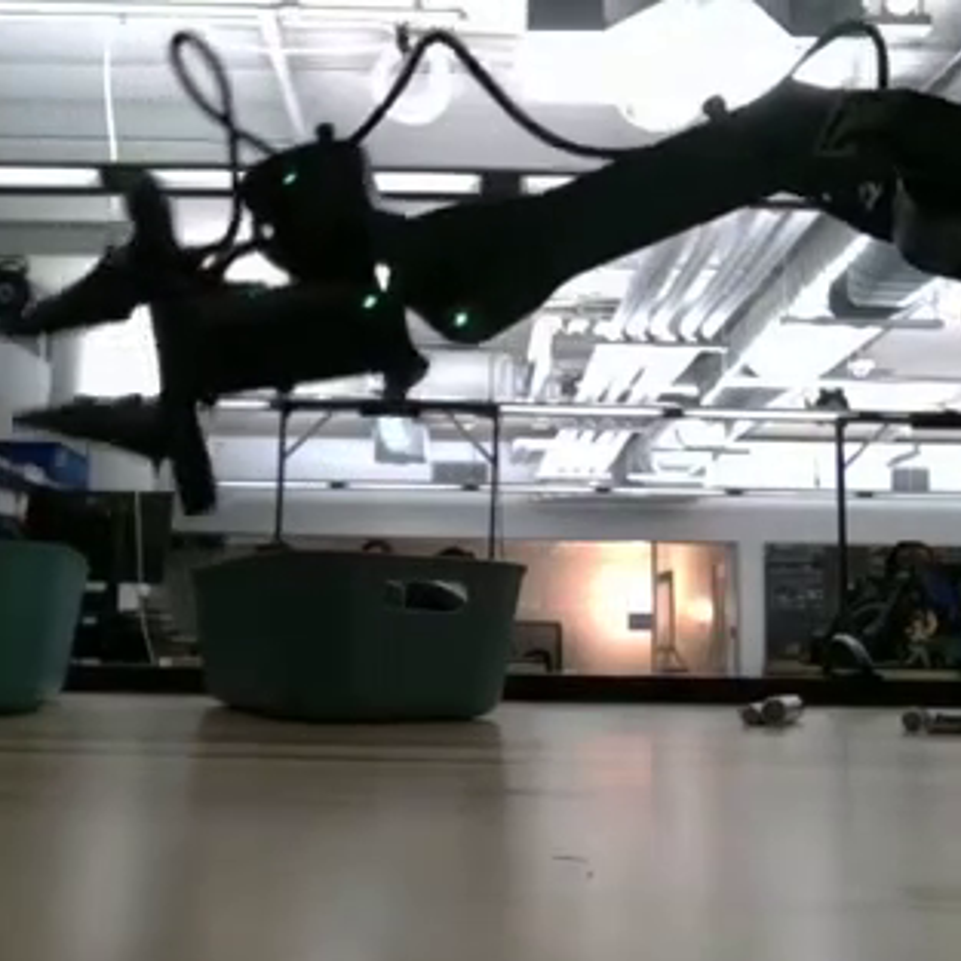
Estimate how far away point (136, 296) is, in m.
0.506
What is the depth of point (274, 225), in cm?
57.7
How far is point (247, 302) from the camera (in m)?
0.536
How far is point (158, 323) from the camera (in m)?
0.534
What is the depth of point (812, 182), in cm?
50.7
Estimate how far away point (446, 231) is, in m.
0.517
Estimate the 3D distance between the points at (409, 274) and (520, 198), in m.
0.071
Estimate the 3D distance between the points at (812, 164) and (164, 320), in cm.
33.9
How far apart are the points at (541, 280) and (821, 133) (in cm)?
15.1
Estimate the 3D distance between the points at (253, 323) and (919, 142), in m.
0.330
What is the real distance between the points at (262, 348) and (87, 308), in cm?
8.9
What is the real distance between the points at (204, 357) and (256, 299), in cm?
4.3
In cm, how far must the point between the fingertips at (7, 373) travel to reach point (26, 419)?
2.5
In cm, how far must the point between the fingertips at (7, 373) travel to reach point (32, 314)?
3.8
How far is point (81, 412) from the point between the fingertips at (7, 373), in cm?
4.1
